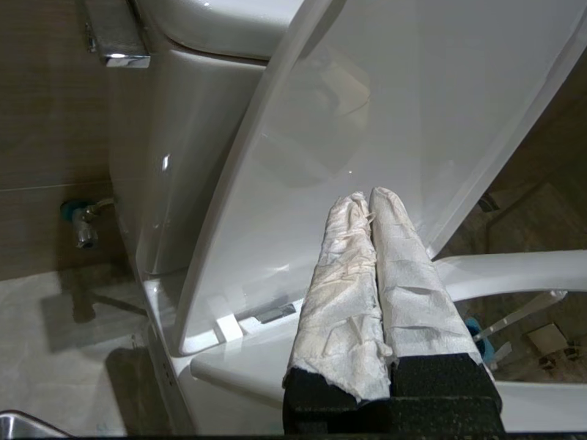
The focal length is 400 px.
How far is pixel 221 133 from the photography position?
0.284 metres

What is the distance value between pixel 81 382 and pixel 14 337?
0.140 metres

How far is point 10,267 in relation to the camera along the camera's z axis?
0.759 meters

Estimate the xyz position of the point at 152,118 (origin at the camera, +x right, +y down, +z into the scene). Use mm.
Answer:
(-97, -70, 285)

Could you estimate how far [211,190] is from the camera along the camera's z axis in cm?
33.8

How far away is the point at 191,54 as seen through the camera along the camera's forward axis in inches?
9.06

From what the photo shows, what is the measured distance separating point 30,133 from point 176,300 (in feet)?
1.062

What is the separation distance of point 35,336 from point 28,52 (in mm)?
508

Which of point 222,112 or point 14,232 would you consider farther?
point 14,232

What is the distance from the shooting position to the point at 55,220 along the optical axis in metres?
0.704

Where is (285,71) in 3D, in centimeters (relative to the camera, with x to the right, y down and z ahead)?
(-0.4, -8.6, 23.0)

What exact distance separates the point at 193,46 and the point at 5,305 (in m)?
0.750

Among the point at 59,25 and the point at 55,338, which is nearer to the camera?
the point at 59,25

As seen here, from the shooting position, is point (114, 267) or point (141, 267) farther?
point (114, 267)

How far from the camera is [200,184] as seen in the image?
328 millimetres

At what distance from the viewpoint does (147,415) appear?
728 mm

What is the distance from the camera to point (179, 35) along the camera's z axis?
0.737ft
